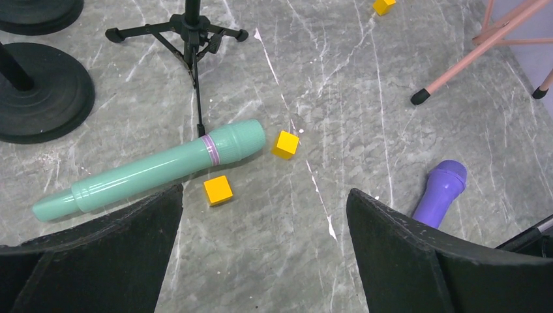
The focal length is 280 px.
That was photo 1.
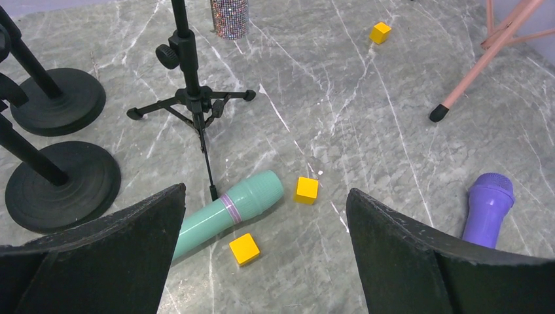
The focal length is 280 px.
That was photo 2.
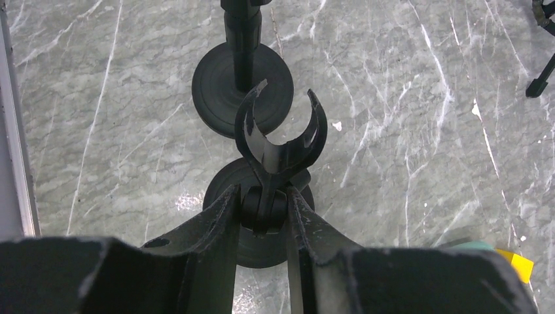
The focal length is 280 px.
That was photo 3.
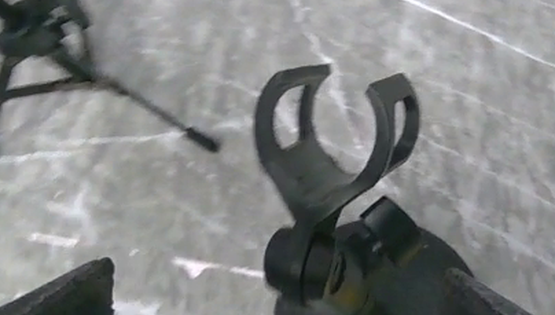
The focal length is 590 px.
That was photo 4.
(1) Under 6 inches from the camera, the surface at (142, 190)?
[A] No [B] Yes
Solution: [A] No
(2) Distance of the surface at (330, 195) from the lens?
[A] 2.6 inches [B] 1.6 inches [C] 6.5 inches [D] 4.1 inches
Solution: [C] 6.5 inches
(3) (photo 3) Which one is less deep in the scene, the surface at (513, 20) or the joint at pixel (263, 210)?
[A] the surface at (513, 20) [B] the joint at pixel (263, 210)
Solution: [B] the joint at pixel (263, 210)
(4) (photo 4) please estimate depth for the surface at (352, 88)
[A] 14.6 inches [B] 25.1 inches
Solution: [A] 14.6 inches
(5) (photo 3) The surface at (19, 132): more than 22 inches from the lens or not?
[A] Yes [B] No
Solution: [B] No
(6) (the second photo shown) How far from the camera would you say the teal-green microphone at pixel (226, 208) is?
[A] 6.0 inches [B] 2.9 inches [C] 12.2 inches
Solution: [C] 12.2 inches
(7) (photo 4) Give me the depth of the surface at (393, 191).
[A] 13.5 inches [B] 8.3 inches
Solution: [A] 13.5 inches
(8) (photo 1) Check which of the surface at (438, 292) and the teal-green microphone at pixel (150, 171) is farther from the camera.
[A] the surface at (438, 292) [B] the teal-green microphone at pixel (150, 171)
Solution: [B] the teal-green microphone at pixel (150, 171)
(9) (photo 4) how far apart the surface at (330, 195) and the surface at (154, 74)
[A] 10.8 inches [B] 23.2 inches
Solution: [A] 10.8 inches
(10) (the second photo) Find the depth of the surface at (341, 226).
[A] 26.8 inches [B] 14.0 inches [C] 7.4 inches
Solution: [B] 14.0 inches
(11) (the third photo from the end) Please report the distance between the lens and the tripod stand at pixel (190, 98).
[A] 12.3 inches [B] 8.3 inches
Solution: [A] 12.3 inches
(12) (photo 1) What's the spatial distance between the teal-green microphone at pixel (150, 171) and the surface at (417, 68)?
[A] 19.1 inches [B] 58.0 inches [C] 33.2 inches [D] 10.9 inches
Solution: [A] 19.1 inches
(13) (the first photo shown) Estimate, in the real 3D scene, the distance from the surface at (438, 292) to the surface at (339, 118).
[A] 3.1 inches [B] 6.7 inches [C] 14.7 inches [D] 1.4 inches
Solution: [C] 14.7 inches
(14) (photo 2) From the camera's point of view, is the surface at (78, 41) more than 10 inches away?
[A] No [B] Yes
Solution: [B] Yes
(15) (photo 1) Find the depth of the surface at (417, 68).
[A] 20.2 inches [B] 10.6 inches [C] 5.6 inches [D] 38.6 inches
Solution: [A] 20.2 inches
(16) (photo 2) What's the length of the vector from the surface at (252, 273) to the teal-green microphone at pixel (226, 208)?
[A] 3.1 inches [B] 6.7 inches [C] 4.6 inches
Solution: [A] 3.1 inches
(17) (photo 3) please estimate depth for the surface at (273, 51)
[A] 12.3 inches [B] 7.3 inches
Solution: [A] 12.3 inches
